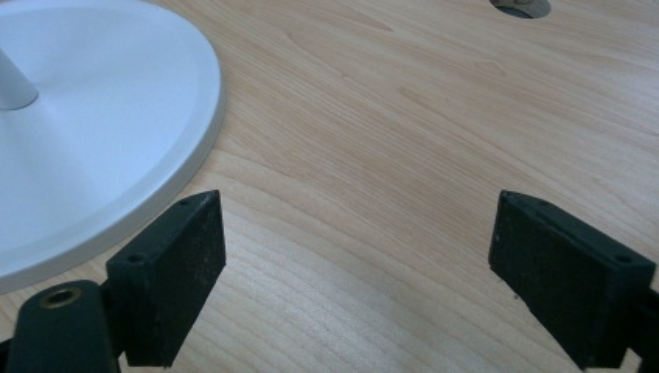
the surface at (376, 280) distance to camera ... 0.145 metres
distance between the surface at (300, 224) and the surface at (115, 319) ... 0.099 metres
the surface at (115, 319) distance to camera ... 0.062 metres
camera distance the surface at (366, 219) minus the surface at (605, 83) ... -0.063 metres
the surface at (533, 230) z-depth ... 0.079 metres
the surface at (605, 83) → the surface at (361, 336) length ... 0.233 metres
